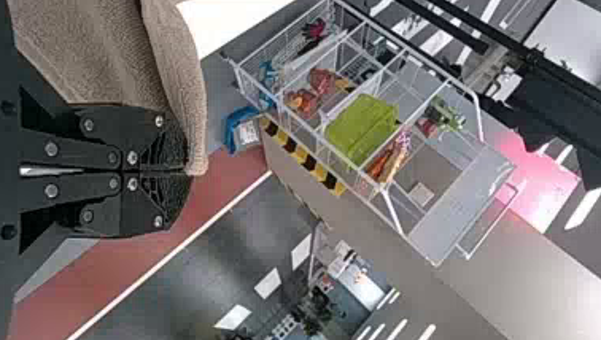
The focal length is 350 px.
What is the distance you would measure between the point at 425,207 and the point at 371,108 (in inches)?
33.69

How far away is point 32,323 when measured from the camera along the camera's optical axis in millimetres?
2143

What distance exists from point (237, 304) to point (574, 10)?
1131.6 cm

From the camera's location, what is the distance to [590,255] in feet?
13.433

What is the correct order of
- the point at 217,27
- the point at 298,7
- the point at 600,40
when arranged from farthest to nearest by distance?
the point at 600,40, the point at 298,7, the point at 217,27

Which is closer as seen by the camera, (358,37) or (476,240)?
(476,240)

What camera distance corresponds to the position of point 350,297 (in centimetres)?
1320.1

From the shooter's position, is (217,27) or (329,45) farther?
(329,45)

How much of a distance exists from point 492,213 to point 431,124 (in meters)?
0.773

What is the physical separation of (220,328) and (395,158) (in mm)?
6019

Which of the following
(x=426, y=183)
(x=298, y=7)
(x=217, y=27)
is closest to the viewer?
(x=217, y=27)

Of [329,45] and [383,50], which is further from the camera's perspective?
[383,50]

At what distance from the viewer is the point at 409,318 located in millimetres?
8106

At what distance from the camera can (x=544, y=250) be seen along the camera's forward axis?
2.014m

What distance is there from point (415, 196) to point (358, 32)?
1.210 meters

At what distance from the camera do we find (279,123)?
1.890 meters

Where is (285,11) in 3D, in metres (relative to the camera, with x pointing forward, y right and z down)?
(1.876, -0.081, -0.864)

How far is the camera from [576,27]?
29.972 ft

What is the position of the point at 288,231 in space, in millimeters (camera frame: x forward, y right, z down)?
(5400, -182, 953)

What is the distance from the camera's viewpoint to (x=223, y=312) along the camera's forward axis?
230.03 inches

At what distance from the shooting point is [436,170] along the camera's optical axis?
7.470 feet

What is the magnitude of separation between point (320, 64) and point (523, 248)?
1.710 m

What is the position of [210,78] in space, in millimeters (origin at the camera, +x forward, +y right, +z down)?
(1825, -472, -482)
